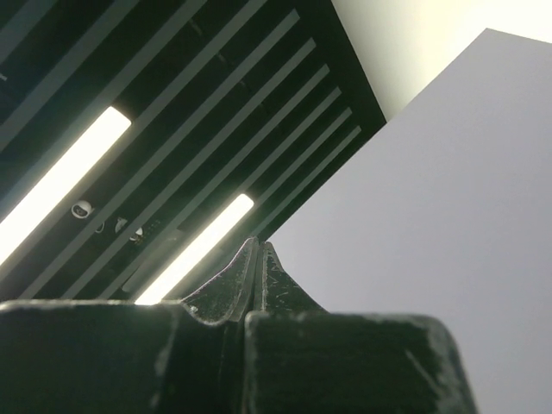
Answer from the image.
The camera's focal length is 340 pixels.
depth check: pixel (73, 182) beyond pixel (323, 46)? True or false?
False.
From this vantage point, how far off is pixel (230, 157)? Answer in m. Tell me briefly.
Looking through the camera, pixel (230, 157) is about 1.65 metres away.
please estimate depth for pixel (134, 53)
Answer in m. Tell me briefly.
Along the camera's viewing axis, pixel (134, 53) is 1.19 metres out.
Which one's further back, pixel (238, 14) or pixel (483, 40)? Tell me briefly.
Looking at pixel (238, 14) and pixel (483, 40), the one further back is pixel (238, 14).
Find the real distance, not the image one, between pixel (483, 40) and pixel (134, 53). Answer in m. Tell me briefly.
Straight-line distance, pixel (483, 40) to pixel (134, 53): 1.08 metres.
